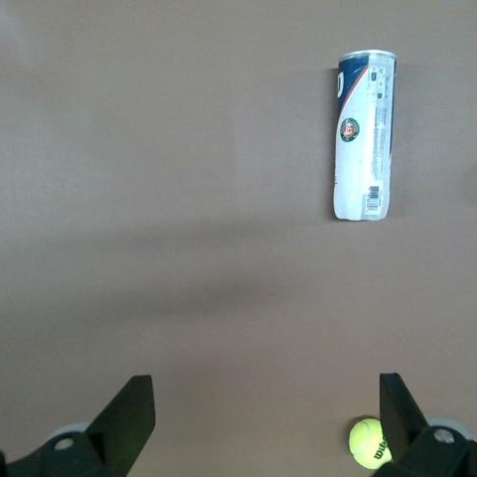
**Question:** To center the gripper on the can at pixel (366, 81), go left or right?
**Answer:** right

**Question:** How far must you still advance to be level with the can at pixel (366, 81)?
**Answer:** 0.333 m

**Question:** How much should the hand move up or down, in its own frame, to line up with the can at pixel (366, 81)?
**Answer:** 0.217 m up

